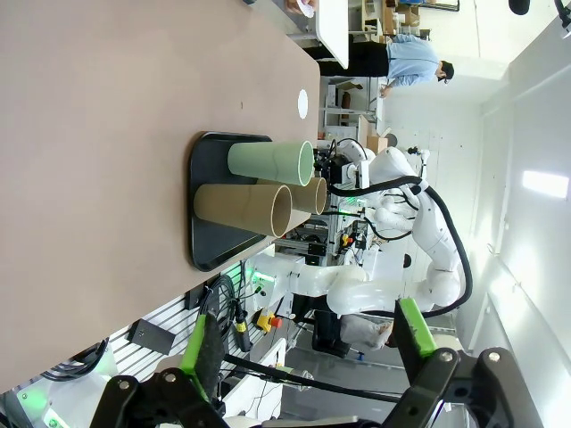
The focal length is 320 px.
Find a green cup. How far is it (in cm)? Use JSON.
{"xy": [284, 162], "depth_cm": 58.3}
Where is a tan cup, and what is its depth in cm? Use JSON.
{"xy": [256, 209], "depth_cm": 49.9}
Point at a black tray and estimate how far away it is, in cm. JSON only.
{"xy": [215, 242], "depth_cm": 64.1}
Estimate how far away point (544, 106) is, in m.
2.606
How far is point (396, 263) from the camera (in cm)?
261.0
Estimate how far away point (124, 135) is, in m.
0.391
